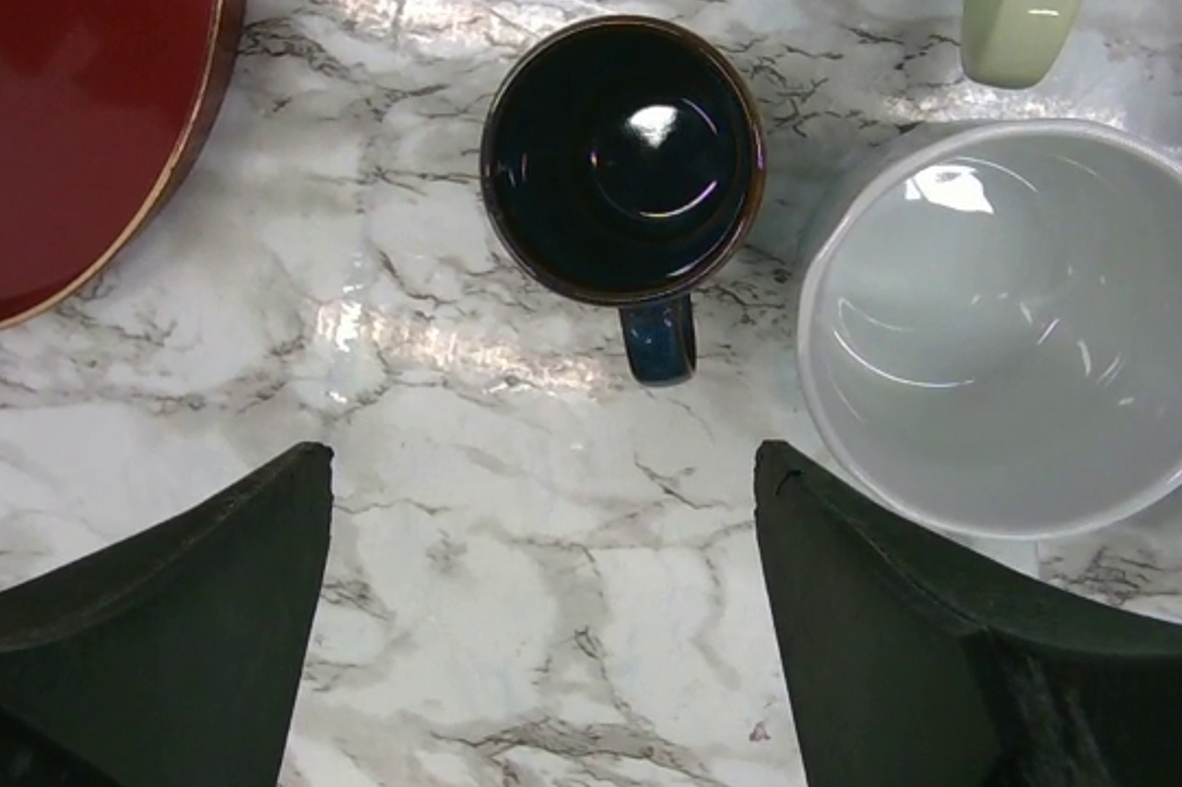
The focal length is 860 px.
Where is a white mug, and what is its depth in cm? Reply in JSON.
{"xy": [1034, 324], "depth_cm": 25.3}
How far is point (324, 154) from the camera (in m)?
0.287
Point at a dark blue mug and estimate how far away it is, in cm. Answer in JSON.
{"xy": [621, 136], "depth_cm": 25.5}
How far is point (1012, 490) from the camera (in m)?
0.192
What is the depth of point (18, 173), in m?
0.309
